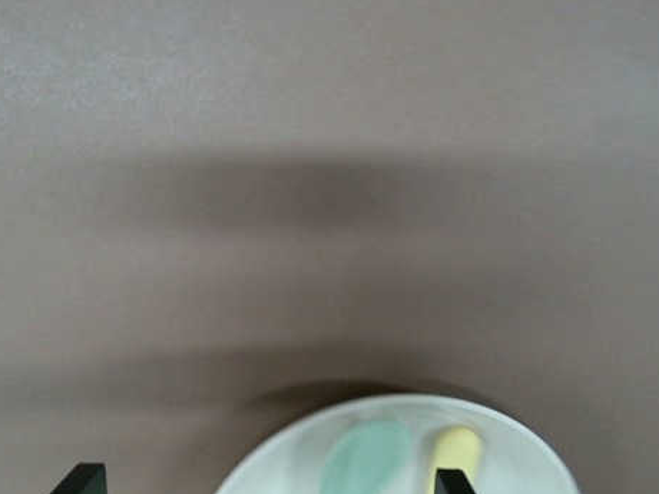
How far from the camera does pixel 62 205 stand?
0.231 meters

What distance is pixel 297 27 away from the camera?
0.234m

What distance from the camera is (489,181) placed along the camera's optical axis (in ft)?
0.848

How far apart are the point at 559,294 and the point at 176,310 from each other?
0.183 m

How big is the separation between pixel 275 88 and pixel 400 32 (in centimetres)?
5.7

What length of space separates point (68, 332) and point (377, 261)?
0.144m

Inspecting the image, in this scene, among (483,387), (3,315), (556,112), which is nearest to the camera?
(3,315)

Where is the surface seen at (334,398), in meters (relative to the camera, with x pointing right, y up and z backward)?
(0.002, -0.075, -0.268)

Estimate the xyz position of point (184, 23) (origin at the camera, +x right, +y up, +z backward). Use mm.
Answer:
(-59, 89, -227)

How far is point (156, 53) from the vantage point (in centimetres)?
22.7

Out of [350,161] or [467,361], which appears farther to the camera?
[467,361]

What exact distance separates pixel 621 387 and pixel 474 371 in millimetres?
82

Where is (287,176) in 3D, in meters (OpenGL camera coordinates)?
(-0.019, 0.030, -0.244)

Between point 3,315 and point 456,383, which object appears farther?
point 456,383

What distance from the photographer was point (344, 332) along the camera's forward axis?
26.2 cm

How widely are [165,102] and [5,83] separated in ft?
0.206

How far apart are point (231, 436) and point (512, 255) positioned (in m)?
0.160

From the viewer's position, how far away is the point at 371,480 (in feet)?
0.905

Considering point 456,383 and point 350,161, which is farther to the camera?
point 456,383

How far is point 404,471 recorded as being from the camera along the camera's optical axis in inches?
10.97

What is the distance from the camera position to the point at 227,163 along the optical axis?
0.239m

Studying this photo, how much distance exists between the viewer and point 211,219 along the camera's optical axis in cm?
24.2

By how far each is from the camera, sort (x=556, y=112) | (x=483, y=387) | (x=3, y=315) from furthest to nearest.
(x=483, y=387) > (x=556, y=112) > (x=3, y=315)
